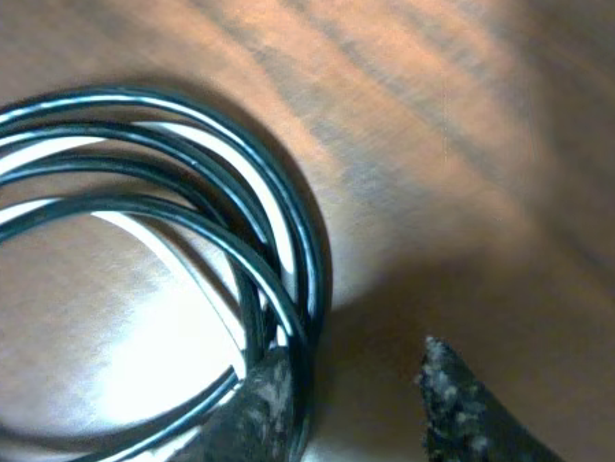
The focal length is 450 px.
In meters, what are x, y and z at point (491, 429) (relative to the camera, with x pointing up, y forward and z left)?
(-0.030, 0.065, -0.028)

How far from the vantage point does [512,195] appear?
94mm

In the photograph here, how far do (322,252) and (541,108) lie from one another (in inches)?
2.30

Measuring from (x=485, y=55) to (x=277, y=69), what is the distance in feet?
0.156

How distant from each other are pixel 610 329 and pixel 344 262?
6.0 cm

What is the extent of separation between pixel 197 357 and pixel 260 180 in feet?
0.142

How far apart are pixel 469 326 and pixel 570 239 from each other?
0.029 m

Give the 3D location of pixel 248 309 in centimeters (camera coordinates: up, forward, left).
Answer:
(-1.7, 10.0, 1.3)

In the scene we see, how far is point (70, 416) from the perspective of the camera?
0.111 meters

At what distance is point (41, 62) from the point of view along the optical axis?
115 mm

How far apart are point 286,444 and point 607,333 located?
0.073 metres

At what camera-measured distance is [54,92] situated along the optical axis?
10.8 centimetres

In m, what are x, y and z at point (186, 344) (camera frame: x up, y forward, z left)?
(-0.026, 0.106, 0.028)

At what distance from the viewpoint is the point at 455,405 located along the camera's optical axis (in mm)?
79

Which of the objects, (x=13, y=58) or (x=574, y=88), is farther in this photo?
(x=13, y=58)

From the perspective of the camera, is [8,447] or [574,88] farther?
[8,447]

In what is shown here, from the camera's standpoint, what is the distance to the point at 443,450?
8.4 centimetres

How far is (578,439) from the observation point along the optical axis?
9.1 centimetres

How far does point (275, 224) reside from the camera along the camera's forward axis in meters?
0.100

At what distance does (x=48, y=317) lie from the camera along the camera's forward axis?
0.368 ft
